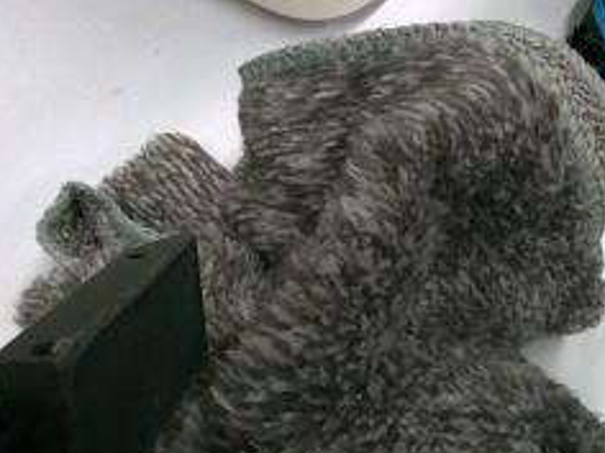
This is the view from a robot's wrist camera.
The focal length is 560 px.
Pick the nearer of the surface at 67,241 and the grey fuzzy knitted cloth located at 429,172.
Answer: The grey fuzzy knitted cloth located at 429,172.
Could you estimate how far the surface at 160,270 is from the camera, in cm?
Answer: 8.2 cm.
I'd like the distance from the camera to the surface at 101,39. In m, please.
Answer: 0.220 m.
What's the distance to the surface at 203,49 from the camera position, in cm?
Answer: 21.5 cm.
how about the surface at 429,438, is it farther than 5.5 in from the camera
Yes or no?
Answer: No.
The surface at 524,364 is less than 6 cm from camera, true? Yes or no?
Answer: No.
